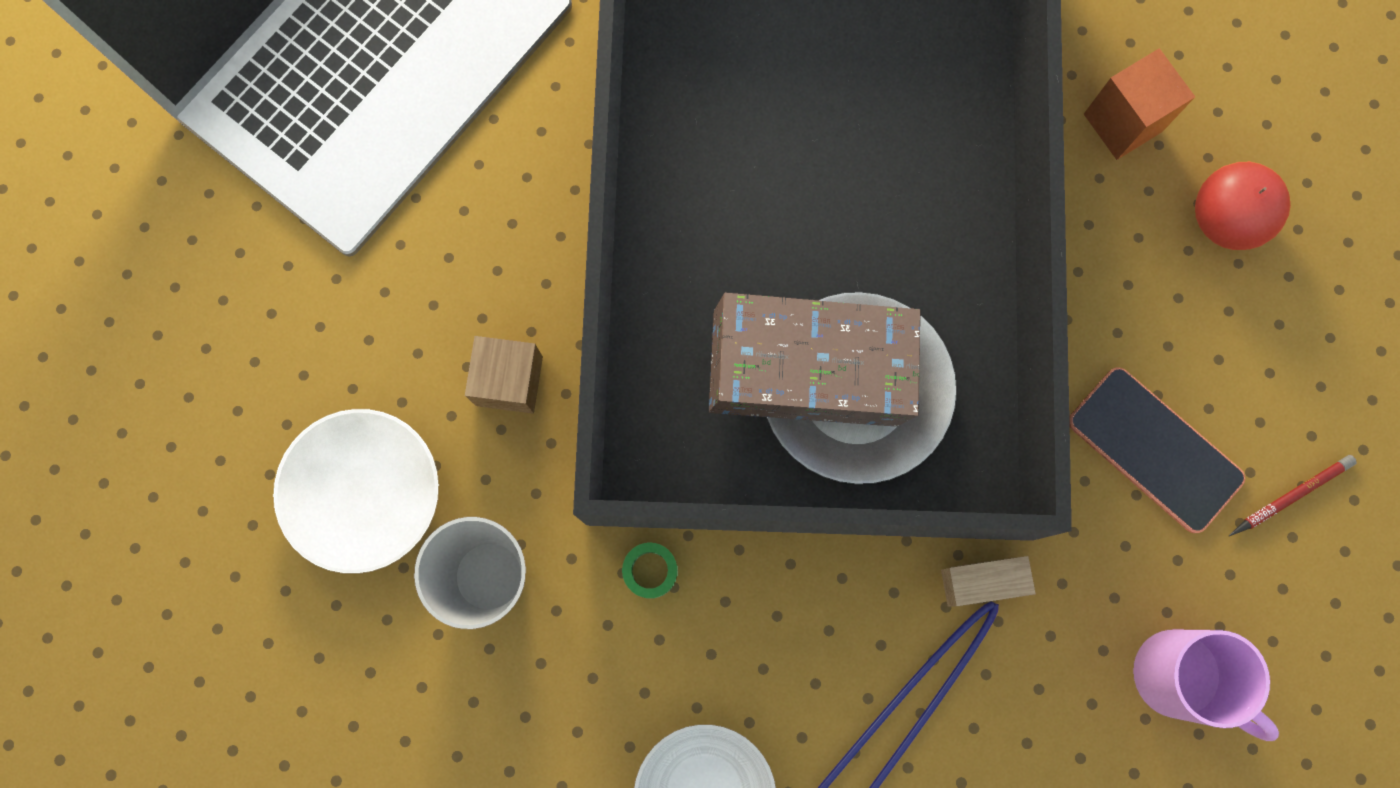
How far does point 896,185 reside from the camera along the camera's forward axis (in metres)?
1.165

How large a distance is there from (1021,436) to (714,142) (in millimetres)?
395

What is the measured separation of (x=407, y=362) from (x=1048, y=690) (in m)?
0.646

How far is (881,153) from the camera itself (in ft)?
3.842

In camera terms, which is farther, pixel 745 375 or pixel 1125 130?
pixel 1125 130

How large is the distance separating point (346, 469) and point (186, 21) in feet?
1.424

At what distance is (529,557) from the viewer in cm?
110.6

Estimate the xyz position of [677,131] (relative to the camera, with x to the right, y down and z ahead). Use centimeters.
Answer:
(-2.1, -25.0, 117.6)

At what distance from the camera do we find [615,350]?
113.7 centimetres

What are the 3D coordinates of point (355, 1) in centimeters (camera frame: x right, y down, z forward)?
(-33.2, -37.8, 119.0)

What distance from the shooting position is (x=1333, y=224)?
116.1cm

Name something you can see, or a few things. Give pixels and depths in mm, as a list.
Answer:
- cube (504,374): 1081 mm

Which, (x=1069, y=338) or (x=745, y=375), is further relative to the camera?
(x=1069, y=338)

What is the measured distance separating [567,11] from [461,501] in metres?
0.481

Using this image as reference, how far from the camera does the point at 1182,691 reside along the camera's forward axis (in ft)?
3.544

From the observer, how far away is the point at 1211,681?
1.082 metres

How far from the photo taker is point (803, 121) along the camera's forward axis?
1.177 meters
